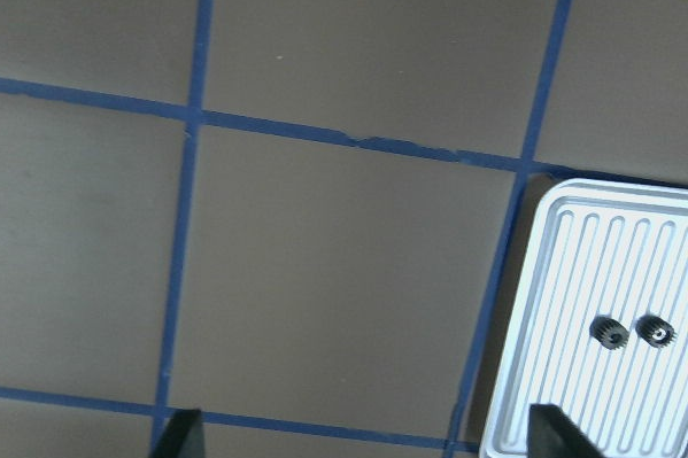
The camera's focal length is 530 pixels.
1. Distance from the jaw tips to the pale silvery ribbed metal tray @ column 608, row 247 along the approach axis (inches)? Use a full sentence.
The along-axis distance from the fingertips to the pale silvery ribbed metal tray @ column 608, row 247 works out to 9.8 inches.
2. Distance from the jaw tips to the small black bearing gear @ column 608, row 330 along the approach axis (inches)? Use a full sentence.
The along-axis distance from the fingertips to the small black bearing gear @ column 608, row 330 works out to 9.8 inches.
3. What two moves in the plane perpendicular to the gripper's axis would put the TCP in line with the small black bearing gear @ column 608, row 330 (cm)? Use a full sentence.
The sideways and vertical offset from the gripper's axis to the small black bearing gear @ column 608, row 330 is 20.8 centimetres to the right and 5.0 centimetres down.
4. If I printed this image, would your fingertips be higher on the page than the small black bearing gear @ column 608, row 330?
No.
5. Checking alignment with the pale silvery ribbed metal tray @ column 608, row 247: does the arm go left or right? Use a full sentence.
Measured against the claw, the pale silvery ribbed metal tray @ column 608, row 247 lies right.
